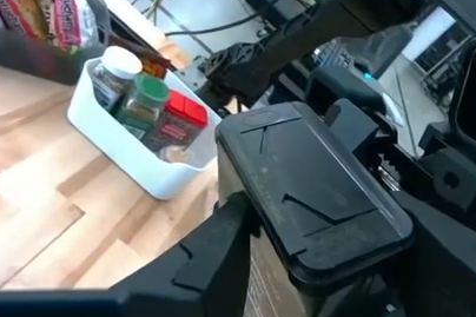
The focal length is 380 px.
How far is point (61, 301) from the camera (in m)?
0.04
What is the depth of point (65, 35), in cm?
47.3
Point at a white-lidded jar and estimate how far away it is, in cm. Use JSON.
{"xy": [114, 73], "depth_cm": 44.8}
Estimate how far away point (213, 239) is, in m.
0.08
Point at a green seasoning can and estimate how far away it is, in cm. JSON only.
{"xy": [149, 96], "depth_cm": 44.9}
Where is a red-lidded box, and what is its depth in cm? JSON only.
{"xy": [182, 120], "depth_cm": 52.0}
